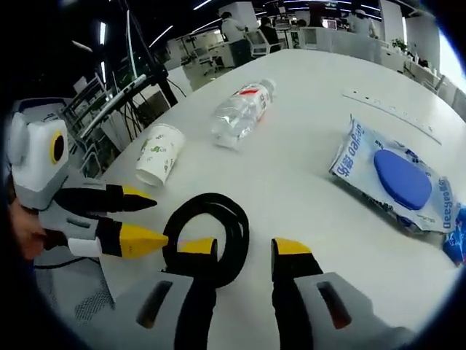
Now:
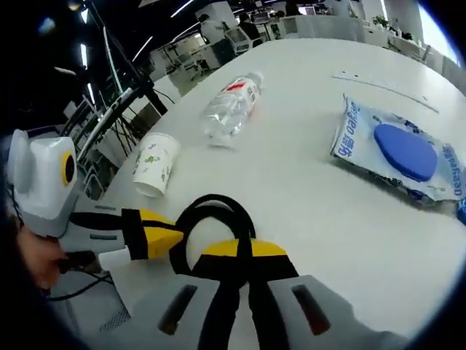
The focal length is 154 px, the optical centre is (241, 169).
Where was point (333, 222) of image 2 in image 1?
[322, 234]
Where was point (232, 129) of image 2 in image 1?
[240, 132]
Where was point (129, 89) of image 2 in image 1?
[144, 75]
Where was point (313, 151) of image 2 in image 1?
[313, 165]
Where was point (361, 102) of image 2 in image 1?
[367, 125]
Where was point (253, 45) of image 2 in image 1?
[271, 50]
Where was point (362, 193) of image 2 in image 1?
[353, 212]
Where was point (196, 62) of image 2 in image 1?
[212, 58]
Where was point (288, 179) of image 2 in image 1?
[286, 188]
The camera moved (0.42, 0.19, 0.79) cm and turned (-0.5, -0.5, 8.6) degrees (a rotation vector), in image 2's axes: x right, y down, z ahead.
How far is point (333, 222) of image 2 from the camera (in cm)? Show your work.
Same point in image 1: (322, 234)
Lens distortion: too large to triangulate
Estimated depth ~ 11.4 cm
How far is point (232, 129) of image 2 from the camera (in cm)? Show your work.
Same point in image 1: (240, 132)
Lens distortion: small
Corrected for the turn = (240, 132) rotated by (0.5, 0.5, -8.6) degrees = (236, 131)
Parallax in x = 236 - 232 = 4 px, too small to triangulate
Estimated depth ~ 21.1 cm
